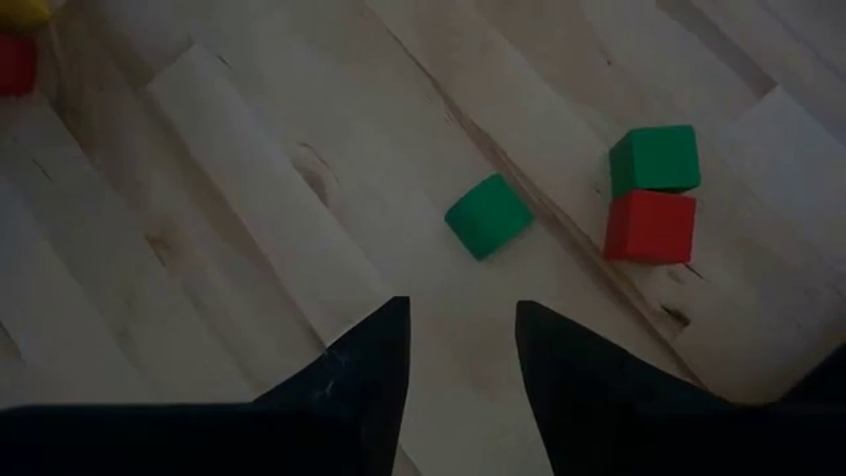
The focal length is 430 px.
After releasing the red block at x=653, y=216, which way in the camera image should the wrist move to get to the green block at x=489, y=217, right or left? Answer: left
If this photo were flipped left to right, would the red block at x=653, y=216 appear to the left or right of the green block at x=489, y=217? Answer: left
